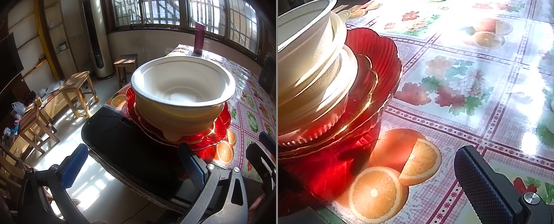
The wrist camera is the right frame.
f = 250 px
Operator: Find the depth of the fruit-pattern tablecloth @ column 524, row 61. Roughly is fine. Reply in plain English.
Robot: The fruit-pattern tablecloth @ column 524, row 61 has a depth from the camera of 0.27 m.
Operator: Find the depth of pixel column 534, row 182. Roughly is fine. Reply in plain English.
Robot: Pixel column 534, row 182 has a depth from the camera of 0.16 m.
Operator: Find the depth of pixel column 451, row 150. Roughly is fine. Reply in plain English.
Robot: Pixel column 451, row 150 has a depth from the camera of 0.20 m.
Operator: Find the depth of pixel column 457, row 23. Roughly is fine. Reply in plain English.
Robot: Pixel column 457, row 23 has a depth from the camera of 0.36 m.
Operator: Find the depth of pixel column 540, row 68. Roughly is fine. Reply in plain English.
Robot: Pixel column 540, row 68 has a depth from the camera of 0.26 m.
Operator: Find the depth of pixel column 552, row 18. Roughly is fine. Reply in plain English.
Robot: Pixel column 552, row 18 has a depth from the camera of 0.33 m.
